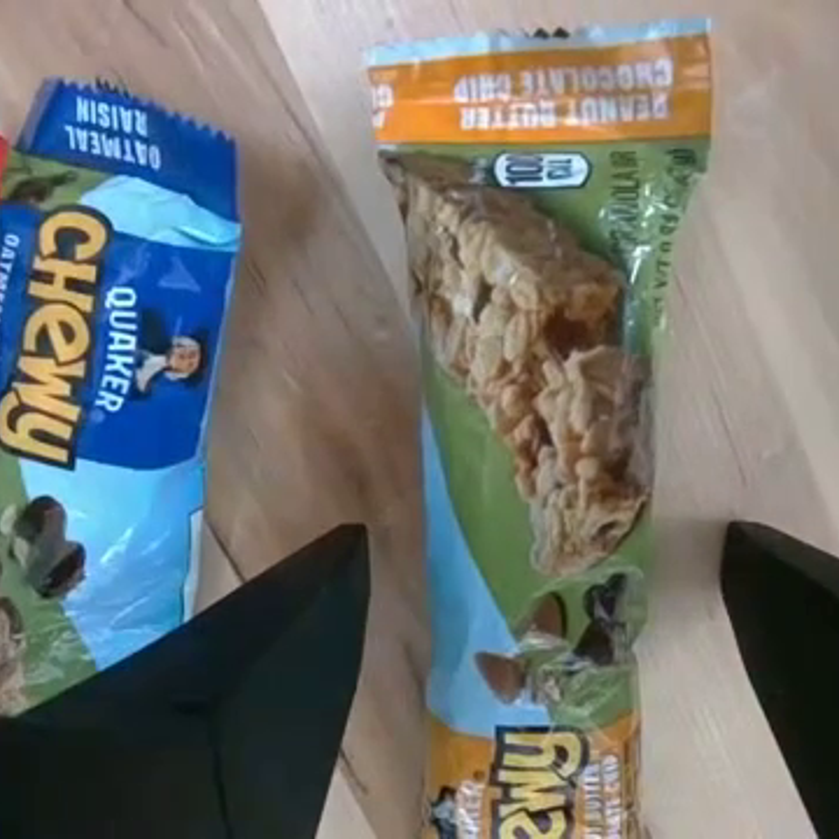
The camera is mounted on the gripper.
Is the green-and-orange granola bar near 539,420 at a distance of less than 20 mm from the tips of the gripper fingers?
no
